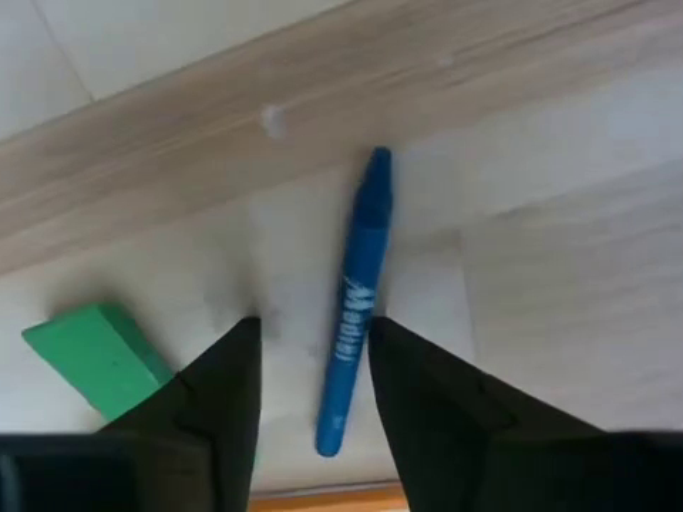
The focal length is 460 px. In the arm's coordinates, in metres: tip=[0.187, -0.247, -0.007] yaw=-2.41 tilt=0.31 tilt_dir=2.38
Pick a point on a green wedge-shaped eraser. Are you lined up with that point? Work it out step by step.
Green wedge-shaped eraser: at (101, 360)
Going straight down, the gripper lands at: (315, 319)
Offset right in the image ≈ -0.052 m
Offset up in the image ≈ -0.002 m
Image right, in the arm's axes = (cos(yaw), sin(yaw)) = (cos(-2.41), sin(-2.41)) = (-0.744, -0.668)
Image up, in the arm's axes = (-sin(yaw), cos(yaw)) = (0.668, -0.744)
Move = offset right × image right + offset up × image up = -0.052 × (-0.744, -0.668) + (-0.002) × (0.668, -0.744) = (0.037, 0.036) m
Target = tip + move = (0.187, -0.247) + (0.037, 0.036) = (0.224, -0.211) m
Distance to move = √(0.037² + 0.036²) = 0.052 m
Lined up (within 0.02 m)? 0.052 ≥ 0.02, so no
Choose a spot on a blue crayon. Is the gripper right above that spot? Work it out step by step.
Blue crayon: at (355, 320)
Going straight down, the gripper lands at: (315, 319)
Offset right in the image ≈ 0.007 m
Offset up in the image ≈ 0.008 m
Image right, in the arm's axes = (cos(yaw), sin(yaw)) = (cos(-2.41), sin(-2.41)) = (-0.744, -0.668)
Image up, in the arm's axes = (-sin(yaw), cos(yaw)) = (0.668, -0.744)
Move = offset right × image right + offset up × image up = 0.007 × (-0.744, -0.668) + 0.008 × (0.668, -0.744) = (0.000, -0.011) m
Target = tip + move = (0.187, -0.247) + (0.000, -0.011) = (0.187, -0.258) m
Distance to move = √(0.000² + (-0.011)²) = 0.011 m
Lined up (within 0.02 m)? 0.011 < 0.02, so yes
